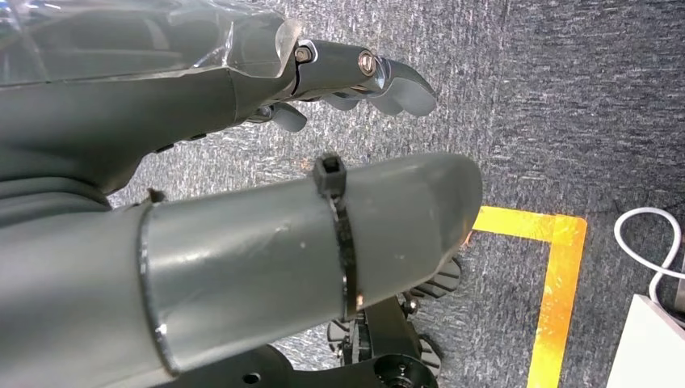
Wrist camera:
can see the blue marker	No.
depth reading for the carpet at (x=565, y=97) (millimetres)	545
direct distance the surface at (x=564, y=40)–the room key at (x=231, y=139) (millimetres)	No room key in this image.
